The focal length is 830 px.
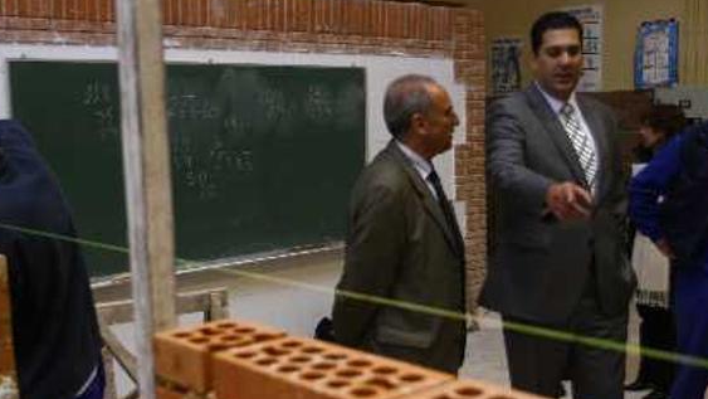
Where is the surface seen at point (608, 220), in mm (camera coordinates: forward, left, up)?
(2790, -856, -73)

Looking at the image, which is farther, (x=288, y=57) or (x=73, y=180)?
(x=288, y=57)

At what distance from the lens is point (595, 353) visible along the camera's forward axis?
273cm

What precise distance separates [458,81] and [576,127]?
3.43 metres

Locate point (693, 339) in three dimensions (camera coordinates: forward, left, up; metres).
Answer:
(3.24, -1.34, -0.55)

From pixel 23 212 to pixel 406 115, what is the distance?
1.17 meters

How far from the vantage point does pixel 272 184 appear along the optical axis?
208 inches

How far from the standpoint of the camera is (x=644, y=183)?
3.47m

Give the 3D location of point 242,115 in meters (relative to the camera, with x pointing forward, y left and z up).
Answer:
(5.07, 0.68, 0.51)

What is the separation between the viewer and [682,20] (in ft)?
23.8

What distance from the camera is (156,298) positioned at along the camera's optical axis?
1444 mm

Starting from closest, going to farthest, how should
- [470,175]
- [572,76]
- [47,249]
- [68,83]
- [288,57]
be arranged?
[47,249], [572,76], [68,83], [288,57], [470,175]

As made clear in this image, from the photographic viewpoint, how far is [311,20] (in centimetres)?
537

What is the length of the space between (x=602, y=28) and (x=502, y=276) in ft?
18.4

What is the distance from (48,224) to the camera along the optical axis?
2.36m

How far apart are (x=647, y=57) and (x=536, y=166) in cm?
525

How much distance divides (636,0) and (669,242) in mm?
4863

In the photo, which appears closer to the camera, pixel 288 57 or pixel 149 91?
pixel 149 91

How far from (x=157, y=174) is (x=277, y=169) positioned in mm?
3908

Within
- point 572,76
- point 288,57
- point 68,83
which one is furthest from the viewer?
point 288,57

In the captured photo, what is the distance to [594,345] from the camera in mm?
2700

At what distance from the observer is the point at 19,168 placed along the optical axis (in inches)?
96.9

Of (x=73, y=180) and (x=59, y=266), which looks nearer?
(x=59, y=266)
